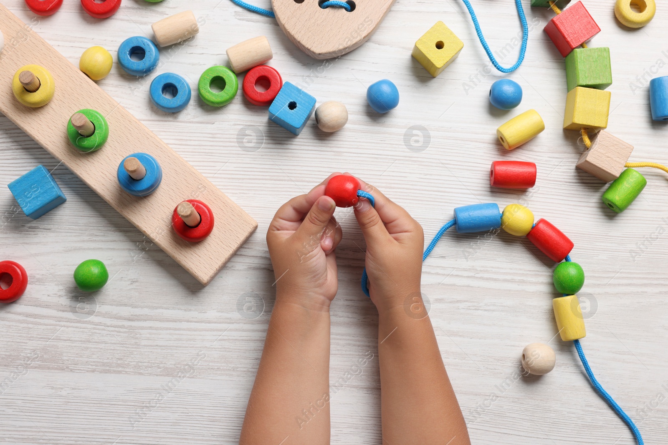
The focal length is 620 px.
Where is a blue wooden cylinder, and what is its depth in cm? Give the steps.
Location: (477, 217)
Endpoints: (455, 221), (500, 214)
Apparent size = sqrt((500 - 455)^2 + (221 - 214)^2) = 46 px
True size: about 3.1 cm
Depth = focal length * true size / apparent size = 620 * 3.1 / 46 = 41.8 cm
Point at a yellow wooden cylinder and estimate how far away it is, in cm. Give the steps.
Location: (520, 129)
Endpoints: (499, 141), (540, 117)
Apparent size = sqrt((540 - 499)^2 + (141 - 117)^2) = 48 px
True size: about 3.2 cm
Depth = focal length * true size / apparent size = 620 * 3.2 / 48 = 41.3 cm
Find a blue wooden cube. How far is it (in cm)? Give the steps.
Location: (36, 192)
Endpoints: (12, 181), (61, 203)
Apparent size = sqrt((61 - 12)^2 + (203 - 181)^2) = 54 px
True size: about 3.6 cm
Depth = focal length * true size / apparent size = 620 * 3.6 / 54 = 41.3 cm
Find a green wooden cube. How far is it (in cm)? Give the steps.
Location: (588, 68)
Endpoints: (566, 71), (609, 66)
Apparent size = sqrt((609 - 566)^2 + (71 - 66)^2) = 43 px
True size: about 3.0 cm
Depth = focal length * true size / apparent size = 620 * 3.0 / 43 = 43.3 cm
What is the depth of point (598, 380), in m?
0.425
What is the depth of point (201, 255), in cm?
40.9
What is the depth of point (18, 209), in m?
0.425
